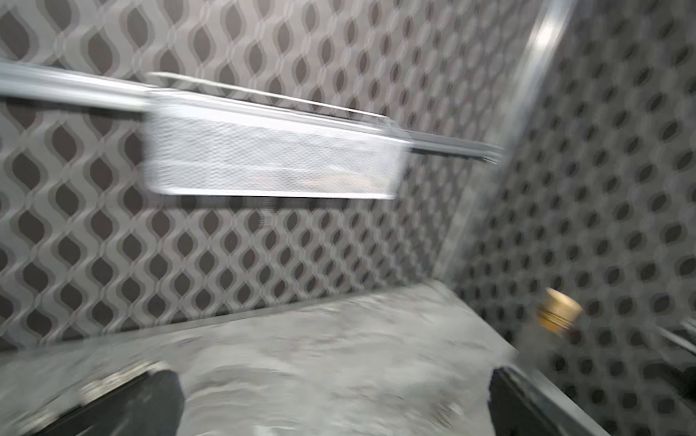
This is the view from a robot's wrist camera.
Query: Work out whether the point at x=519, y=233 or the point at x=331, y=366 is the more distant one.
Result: point at x=519, y=233
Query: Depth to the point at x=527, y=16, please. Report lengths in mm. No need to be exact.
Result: 798
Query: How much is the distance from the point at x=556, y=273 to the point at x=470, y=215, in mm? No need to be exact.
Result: 266
